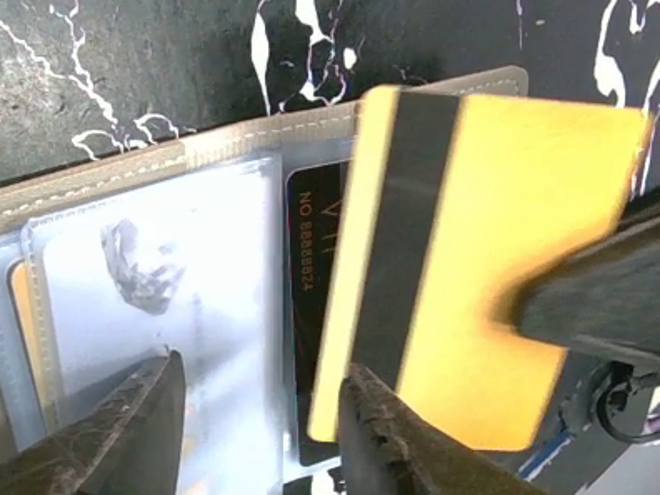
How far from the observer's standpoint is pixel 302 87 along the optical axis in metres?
0.163

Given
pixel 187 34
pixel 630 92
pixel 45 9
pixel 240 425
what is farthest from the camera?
pixel 630 92

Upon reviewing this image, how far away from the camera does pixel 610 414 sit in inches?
14.74

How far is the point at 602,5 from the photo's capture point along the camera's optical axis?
0.799 feet

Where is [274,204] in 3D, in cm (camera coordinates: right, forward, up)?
(-1.2, 15.7, 0.9)

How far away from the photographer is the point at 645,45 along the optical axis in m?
0.275

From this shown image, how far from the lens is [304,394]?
7.08 inches

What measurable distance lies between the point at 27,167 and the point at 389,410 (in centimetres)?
7.4

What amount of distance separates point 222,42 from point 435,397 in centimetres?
9.0

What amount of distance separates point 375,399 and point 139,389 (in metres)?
0.040

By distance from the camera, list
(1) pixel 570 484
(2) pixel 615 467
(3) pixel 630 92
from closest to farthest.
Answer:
(3) pixel 630 92 < (1) pixel 570 484 < (2) pixel 615 467

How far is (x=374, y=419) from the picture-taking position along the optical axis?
0.109m

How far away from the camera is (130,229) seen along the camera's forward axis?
0.441ft

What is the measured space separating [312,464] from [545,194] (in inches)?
3.87

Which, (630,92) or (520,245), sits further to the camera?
(630,92)

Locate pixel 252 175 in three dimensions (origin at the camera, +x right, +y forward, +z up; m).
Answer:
(-0.016, 0.151, 0.015)

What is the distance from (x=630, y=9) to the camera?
0.845 ft

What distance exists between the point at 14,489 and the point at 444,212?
0.096 metres

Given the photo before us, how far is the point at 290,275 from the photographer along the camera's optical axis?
6.54 inches

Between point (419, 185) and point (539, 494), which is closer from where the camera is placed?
point (539, 494)

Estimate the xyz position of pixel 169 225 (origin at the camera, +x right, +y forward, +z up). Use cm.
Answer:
(-3.2, 14.0, 0.4)

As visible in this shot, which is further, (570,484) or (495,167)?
(570,484)

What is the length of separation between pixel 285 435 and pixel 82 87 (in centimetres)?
10.2
